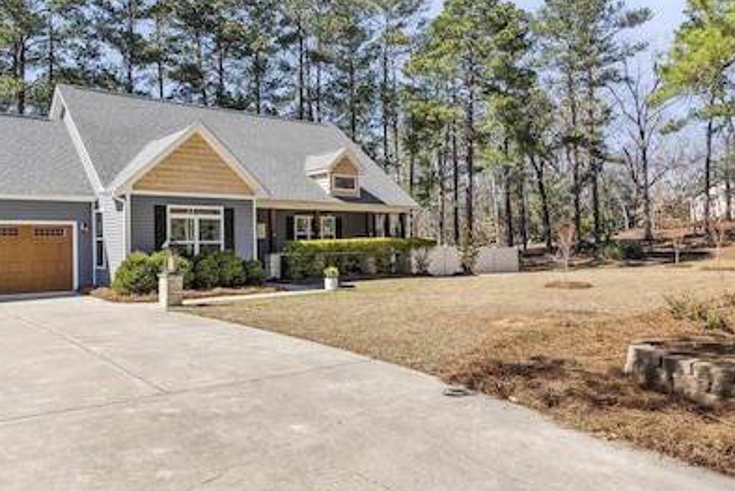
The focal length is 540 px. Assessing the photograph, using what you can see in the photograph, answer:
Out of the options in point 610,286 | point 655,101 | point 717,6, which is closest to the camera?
point 655,101

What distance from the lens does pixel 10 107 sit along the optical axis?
24.1 meters

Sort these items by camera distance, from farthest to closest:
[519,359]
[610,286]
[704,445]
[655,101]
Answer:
[610,286]
[655,101]
[519,359]
[704,445]

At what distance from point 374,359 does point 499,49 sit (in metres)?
26.6

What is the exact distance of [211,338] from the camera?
801 centimetres

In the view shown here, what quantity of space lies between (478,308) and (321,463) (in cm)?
799

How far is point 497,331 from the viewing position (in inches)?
341

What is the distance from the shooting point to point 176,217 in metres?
14.9

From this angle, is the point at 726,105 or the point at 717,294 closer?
the point at 717,294

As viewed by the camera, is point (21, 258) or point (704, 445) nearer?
point (704, 445)

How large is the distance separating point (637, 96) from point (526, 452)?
3605 centimetres

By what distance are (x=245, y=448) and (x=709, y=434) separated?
3471mm

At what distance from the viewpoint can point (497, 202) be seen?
4495cm

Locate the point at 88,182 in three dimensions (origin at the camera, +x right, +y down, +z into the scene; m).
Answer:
(-8.73, -1.99, 15.53)

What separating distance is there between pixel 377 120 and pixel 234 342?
100ft

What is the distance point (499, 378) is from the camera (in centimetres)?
604

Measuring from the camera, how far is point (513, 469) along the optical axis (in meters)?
3.85

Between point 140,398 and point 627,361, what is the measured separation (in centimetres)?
495

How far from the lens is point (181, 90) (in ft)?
94.1

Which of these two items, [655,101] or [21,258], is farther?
[21,258]

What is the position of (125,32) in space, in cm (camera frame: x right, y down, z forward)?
(-1228, -1081, 2563)

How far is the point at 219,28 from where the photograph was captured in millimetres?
28637

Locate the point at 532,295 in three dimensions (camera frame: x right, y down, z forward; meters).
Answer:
(3.87, 1.24, 13.90)
